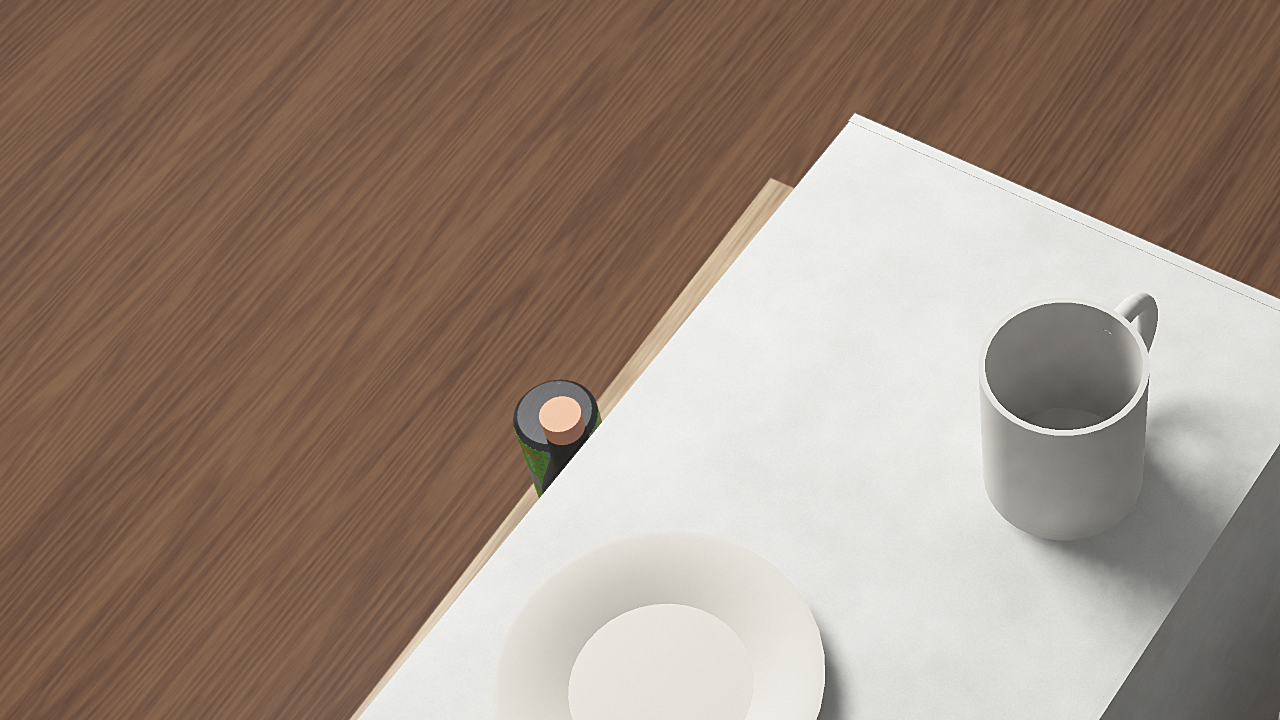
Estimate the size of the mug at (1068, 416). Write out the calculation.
Physical size ≈ 11.9 cm
Endpoints: (1068, 297), (1068, 539)
Size in the image = 539 − 297 = 242 px
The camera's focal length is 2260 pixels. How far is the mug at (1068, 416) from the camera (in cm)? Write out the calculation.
Depth = focal length × physical size ÷ size in the image = 2260 × 11.9 ÷ 242 = 111.1 cm
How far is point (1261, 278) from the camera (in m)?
2.676
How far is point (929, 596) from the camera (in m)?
1.090
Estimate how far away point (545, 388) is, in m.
1.738
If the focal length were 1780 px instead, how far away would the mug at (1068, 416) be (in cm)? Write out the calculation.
Depth = focal length × physical size ÷ size in the image = 1780 × 11.9 ÷ 242 = 87.5 cm
